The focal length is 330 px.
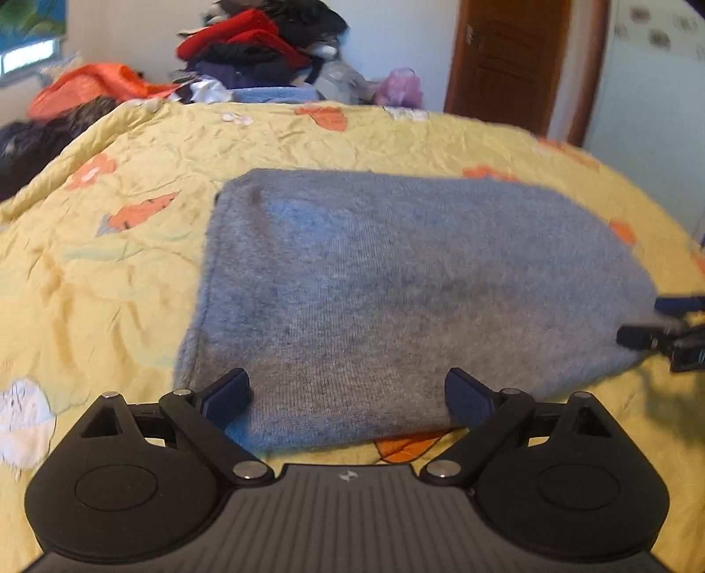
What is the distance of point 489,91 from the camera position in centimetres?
191.3

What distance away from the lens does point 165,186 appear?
314 millimetres

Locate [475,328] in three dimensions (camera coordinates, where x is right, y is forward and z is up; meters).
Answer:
(0.077, 0.186, -0.021)

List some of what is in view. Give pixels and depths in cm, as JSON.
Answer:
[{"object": "grey knit sweater", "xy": [397, 282], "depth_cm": 20.2}, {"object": "yellow flowered quilt", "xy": [110, 273], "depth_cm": 20.7}]

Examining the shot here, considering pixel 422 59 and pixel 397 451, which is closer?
pixel 397 451

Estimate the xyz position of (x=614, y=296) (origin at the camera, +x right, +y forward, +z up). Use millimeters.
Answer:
(233, 215, -3)

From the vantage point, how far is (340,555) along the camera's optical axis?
0.127 ft

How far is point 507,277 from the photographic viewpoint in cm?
21.7

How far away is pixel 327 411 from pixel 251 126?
1.562 ft

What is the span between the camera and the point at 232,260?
199 millimetres

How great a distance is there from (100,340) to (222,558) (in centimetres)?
18.6

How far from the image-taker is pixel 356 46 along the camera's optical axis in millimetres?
1782

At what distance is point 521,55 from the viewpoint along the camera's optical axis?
1.678m

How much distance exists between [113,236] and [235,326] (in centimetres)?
18.4

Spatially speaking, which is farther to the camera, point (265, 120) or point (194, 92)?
point (194, 92)

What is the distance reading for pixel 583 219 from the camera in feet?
0.985

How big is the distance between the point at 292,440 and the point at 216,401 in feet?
0.139

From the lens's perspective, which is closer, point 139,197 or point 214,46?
point 139,197
